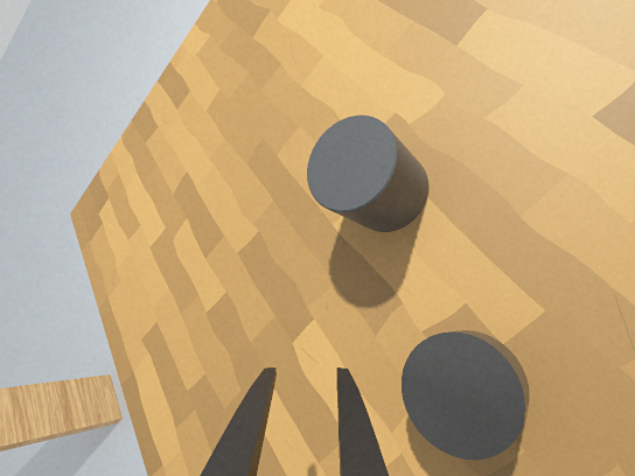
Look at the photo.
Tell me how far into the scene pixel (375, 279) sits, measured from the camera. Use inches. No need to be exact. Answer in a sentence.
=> The z-distance from the camera to pixel (375, 279) is 8in.
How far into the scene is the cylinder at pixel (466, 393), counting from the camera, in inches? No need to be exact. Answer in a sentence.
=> The camera sees the cylinder at pixel (466, 393) at a depth of 6in.
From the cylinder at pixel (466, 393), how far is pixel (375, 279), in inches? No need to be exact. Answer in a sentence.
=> The 3D distance between the cylinder at pixel (466, 393) and pixel (375, 279) comes to 3in.
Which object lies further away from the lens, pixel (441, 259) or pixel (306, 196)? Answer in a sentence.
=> Ranking pixel (441, 259) and pixel (306, 196) by depth, the farther comes out as pixel (306, 196).
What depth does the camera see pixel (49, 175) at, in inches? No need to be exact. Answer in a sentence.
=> Looking through the camera, pixel (49, 175) is about 92in away.
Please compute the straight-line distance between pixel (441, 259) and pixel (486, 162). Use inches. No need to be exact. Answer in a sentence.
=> In the real scene, pixel (441, 259) and pixel (486, 162) are separated by 2in, point to point.
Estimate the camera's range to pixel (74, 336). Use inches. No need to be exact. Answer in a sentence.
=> By my estimate, pixel (74, 336) is 71in from the camera.
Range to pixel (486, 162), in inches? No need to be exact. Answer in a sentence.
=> From the lens, pixel (486, 162) is about 7in away.
